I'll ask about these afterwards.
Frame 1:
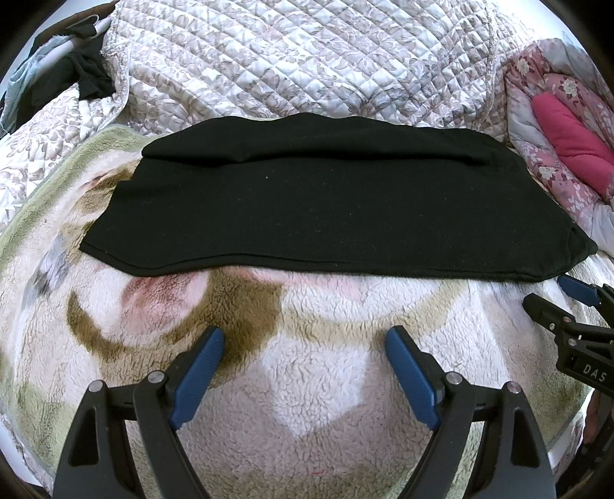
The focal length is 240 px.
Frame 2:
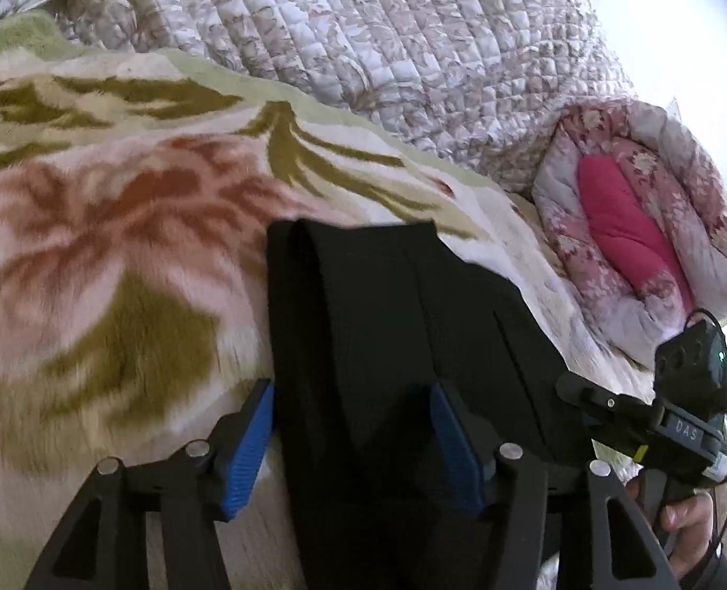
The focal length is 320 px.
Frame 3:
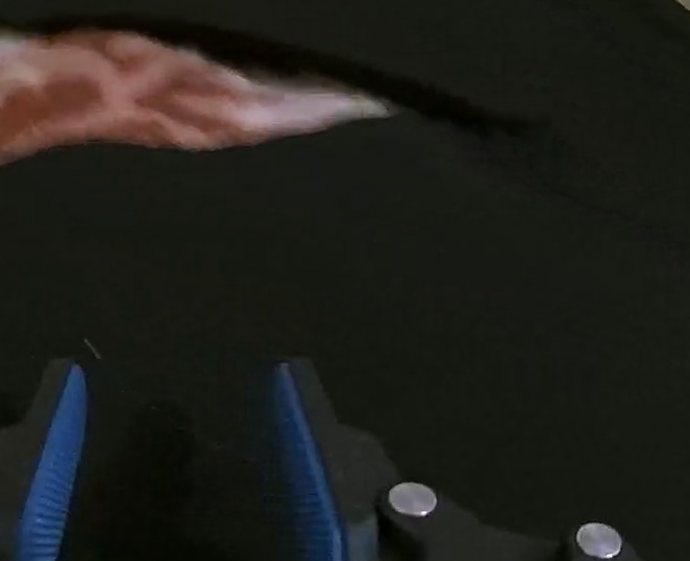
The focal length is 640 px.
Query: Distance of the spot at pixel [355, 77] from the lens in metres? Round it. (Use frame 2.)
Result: 0.36
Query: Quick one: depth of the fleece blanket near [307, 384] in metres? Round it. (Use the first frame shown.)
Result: 0.10
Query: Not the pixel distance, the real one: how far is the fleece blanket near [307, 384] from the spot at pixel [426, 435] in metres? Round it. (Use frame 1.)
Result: 0.06
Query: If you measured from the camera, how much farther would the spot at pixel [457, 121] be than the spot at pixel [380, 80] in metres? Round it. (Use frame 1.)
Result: 0.05
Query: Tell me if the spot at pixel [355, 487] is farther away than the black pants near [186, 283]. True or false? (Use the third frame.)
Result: False
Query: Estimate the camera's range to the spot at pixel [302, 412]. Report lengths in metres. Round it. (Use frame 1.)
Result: 0.09
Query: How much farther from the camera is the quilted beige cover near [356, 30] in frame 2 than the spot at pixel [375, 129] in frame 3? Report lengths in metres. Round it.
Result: 0.07
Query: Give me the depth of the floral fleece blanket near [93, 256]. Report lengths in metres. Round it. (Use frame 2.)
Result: 0.11
